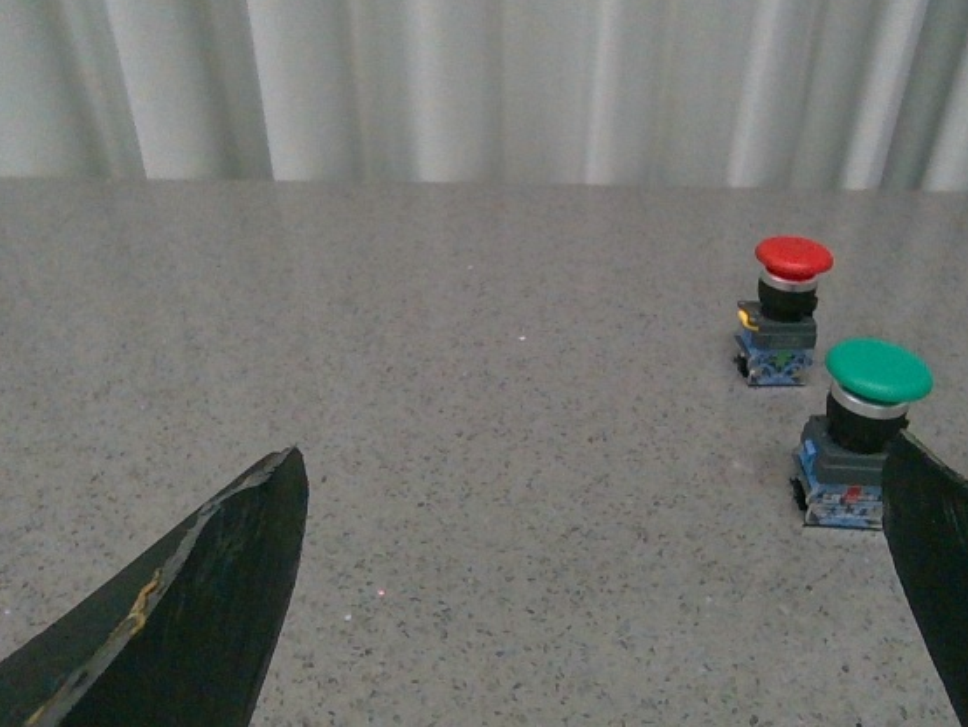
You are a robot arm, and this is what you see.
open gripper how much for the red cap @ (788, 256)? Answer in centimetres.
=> It's about 3.6 centimetres across.
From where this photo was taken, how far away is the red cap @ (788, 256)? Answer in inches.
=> It's 14.0 inches away.
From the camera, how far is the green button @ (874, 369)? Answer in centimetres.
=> It's roughly 26.7 centimetres from the lens.
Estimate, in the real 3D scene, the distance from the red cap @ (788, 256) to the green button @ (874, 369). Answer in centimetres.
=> 10.2 centimetres
